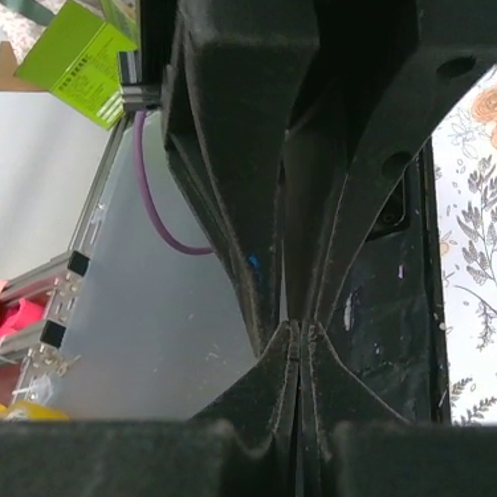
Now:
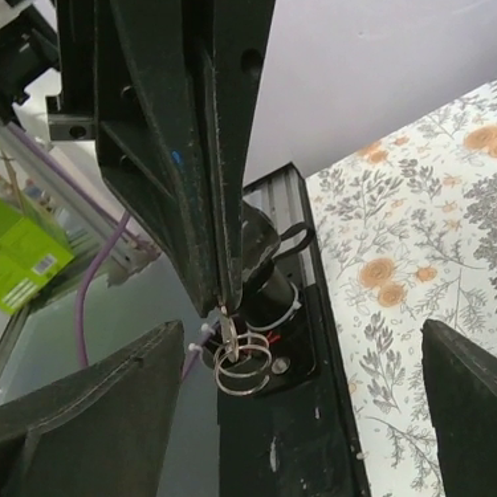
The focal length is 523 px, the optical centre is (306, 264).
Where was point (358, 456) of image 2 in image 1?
[441, 327]
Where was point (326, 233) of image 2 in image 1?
hidden
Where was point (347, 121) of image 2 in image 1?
out of view
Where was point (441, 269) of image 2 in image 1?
out of view
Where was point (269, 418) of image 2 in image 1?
[348, 270]
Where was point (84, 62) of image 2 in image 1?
moved
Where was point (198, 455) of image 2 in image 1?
hidden
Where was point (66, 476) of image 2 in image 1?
on the gripper
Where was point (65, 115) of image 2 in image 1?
moved
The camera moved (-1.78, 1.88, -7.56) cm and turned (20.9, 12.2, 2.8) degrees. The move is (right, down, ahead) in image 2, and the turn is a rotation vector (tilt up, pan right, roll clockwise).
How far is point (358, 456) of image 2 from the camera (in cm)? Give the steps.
In image 1: (441, 327)
Lens distortion: small
Corrected for the turn = (441, 327) rotated by (-20.9, -12.2, -2.8) degrees = (342, 529)
Disparity in y = 529 - 456 = 73 px
Pixels from centre = 529 - 264 = 265 px
Depth = (focal length * move down - pixels from centre * move ahead) / disparity = (523 * 1.88 - 265 * (-7.56)) / 73 = (983.24 - (-2003.4)) / 73 = 2986.64 / 73 = 40.9 cm
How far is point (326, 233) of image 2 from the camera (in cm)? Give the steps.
In image 1: hidden, so can't triangulate
Depth by eye ~ 62.9 cm
